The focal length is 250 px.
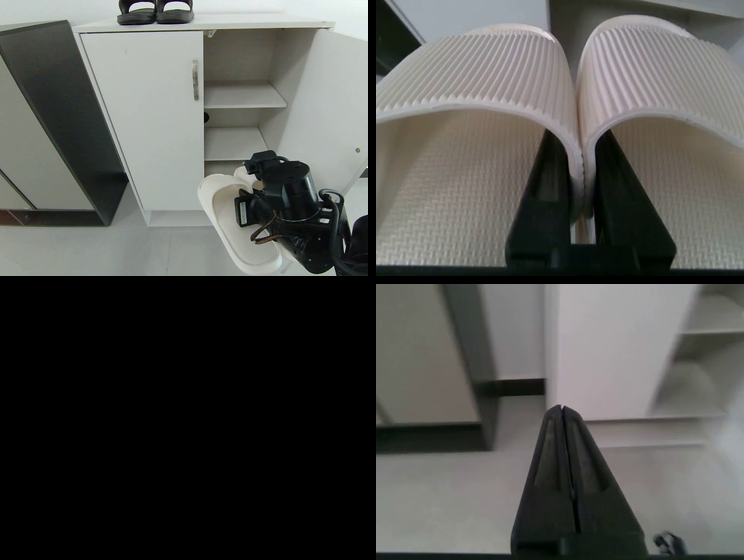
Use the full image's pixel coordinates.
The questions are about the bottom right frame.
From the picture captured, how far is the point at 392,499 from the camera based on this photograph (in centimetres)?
56.8

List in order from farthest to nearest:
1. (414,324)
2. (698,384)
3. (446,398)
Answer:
1. (698,384)
2. (446,398)
3. (414,324)

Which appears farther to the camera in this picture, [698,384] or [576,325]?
[698,384]

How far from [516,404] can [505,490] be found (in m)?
0.280

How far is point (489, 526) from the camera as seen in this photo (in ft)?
1.780

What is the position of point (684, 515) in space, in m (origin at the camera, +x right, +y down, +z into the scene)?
(0.284, 0.213, 0.587)

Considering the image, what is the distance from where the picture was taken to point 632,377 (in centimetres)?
50.3

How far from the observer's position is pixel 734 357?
23.79 inches

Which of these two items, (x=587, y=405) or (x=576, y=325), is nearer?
(x=576, y=325)

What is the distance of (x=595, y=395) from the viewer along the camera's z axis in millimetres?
534

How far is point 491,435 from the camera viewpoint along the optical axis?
0.645 metres

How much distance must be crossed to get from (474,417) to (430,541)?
28.4 cm

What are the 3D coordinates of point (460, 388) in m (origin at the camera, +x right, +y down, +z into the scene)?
(-0.201, -0.069, 0.494)

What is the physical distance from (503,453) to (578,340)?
36.6cm

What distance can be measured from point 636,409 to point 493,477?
0.378 meters

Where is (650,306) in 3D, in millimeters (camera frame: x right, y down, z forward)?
(141, -181, 403)

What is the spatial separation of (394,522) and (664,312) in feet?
2.249

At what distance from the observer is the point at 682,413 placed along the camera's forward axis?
2.013ft

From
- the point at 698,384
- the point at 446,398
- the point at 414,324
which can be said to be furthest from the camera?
the point at 698,384

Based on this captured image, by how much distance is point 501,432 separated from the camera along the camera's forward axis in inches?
27.64

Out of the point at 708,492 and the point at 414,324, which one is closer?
the point at 414,324

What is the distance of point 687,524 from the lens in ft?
1.884

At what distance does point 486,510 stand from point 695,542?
0.462 meters
